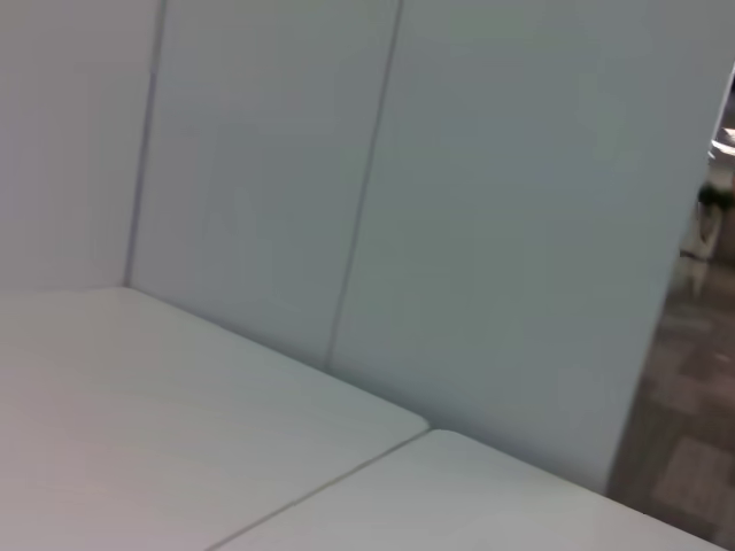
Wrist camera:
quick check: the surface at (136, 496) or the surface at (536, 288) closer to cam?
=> The surface at (136, 496).
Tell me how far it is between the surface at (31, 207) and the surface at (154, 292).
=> 24.2cm.
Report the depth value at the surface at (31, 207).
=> 97.4cm.
